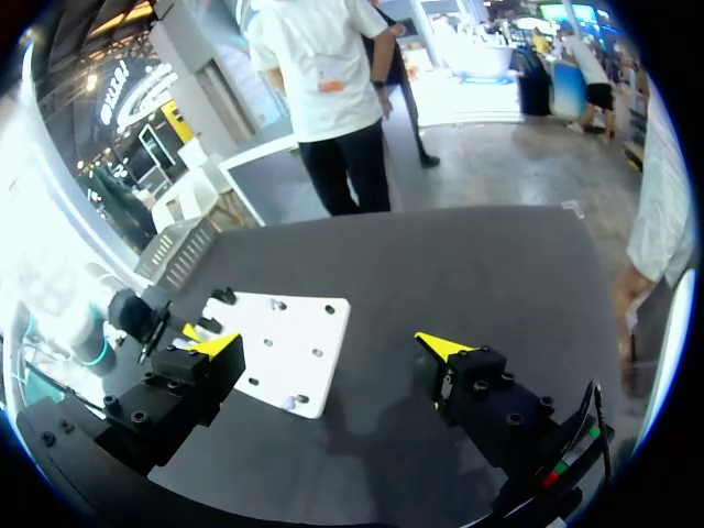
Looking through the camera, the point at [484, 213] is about 30.8 cm away.
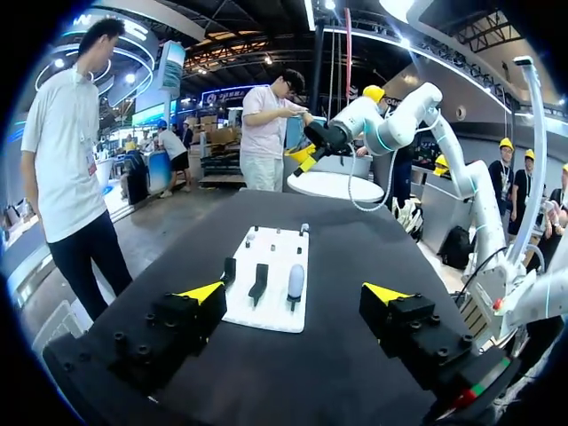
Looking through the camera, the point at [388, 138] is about 44.5 cm away.
